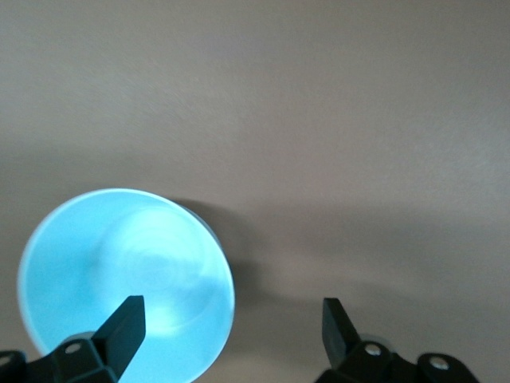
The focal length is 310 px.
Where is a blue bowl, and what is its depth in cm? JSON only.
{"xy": [114, 243], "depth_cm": 20.5}
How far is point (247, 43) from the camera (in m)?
0.197
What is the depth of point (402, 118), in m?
0.198
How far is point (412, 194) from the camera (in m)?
0.202
